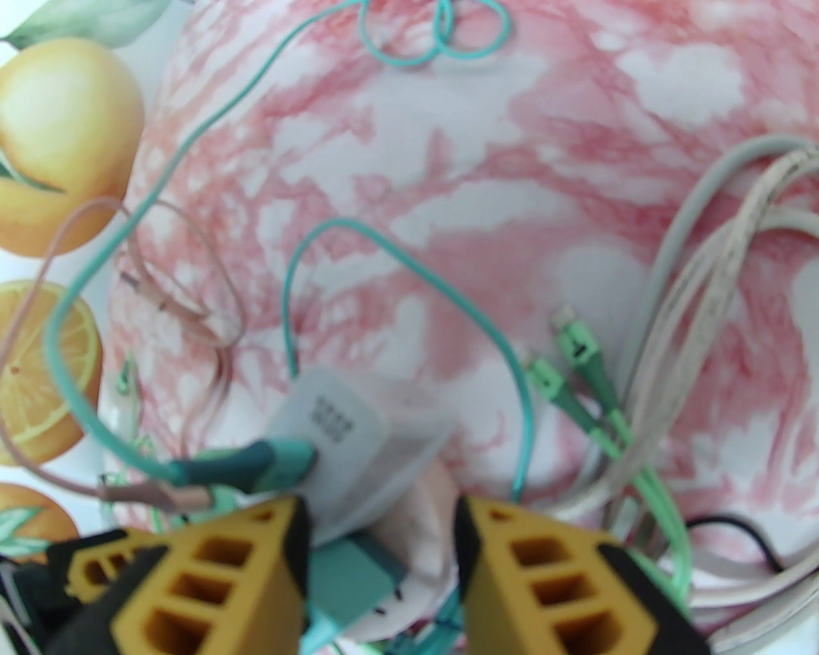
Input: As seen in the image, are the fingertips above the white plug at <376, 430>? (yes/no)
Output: No.
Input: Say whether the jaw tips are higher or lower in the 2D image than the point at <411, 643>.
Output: Higher.
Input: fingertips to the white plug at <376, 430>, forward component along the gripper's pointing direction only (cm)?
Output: About 0.6 cm.
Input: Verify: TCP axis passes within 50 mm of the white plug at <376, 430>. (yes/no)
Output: Yes.
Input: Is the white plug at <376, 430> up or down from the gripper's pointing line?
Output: Up.
